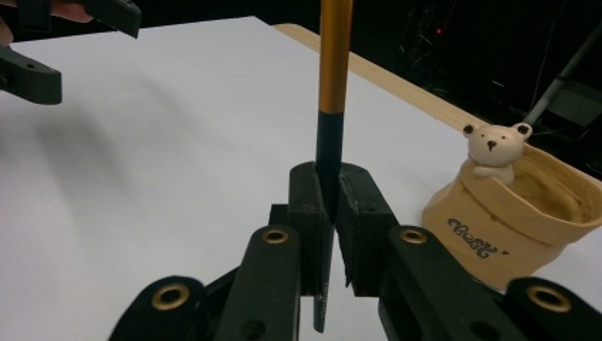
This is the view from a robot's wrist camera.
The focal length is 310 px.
Prompt: How far back from the lens is the pencil seen at (332,85)?
1. 3.3 inches
2. 12.5 inches
3. 24.3 inches
4. 6.4 inches
Response: 1. 3.3 inches

Prompt: How far back from the lens is pixel (31,276)?
1. 7.3 inches
2. 12.6 inches
Response: 1. 7.3 inches

Prompt: How far back from the lens is pixel (51,61)?
1. 8.9 inches
2. 14.5 inches
Response: 2. 14.5 inches

Prompt: How far back from the lens is pixel (411,57)?
1. 47.2 inches
2. 68.6 inches
Response: 2. 68.6 inches

Prompt: How far back from the lens is pixel (100,222)?
1. 8.6 inches
2. 4.0 inches
Response: 1. 8.6 inches

Prompt: How far back from the lens is pixel (435,64)?
1. 8.0 inches
2. 73.6 inches
3. 16.8 inches
4. 35.2 inches
Response: 2. 73.6 inches

Prompt: whats closer to the camera pixel (420,60) or pixel (132,257)
1. pixel (420,60)
2. pixel (132,257)
Response: 2. pixel (132,257)

